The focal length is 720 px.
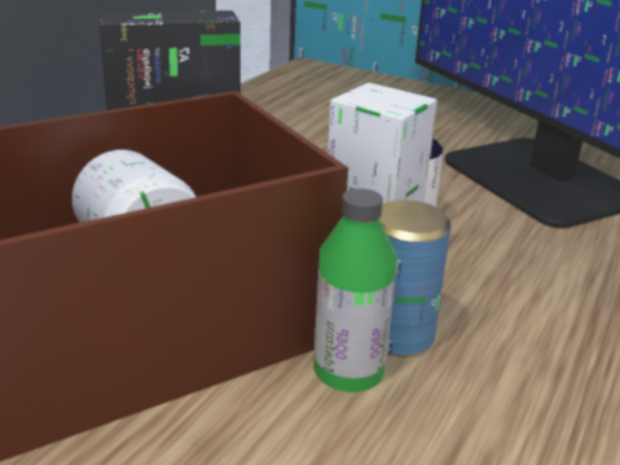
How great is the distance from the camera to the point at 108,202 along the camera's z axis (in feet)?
1.828

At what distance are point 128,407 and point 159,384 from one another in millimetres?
28

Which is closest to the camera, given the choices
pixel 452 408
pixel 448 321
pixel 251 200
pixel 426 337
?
pixel 251 200

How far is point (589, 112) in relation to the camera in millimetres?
850

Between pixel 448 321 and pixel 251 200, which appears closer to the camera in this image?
pixel 251 200

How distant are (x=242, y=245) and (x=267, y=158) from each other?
149 mm

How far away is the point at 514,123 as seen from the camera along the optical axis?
3.722 ft

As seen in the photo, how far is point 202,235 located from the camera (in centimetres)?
51.7

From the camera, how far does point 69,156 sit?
641mm

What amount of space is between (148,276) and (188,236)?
0.129 ft

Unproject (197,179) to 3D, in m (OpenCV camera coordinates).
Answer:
(-0.114, -0.054, 0.723)

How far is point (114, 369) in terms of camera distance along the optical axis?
53.1 centimetres

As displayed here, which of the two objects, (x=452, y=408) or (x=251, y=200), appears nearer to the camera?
(x=251, y=200)

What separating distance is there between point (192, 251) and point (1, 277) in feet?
0.422

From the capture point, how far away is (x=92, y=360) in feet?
1.697

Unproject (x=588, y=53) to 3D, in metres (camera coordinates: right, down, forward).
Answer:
(0.324, -0.208, 0.832)

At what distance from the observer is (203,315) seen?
552mm
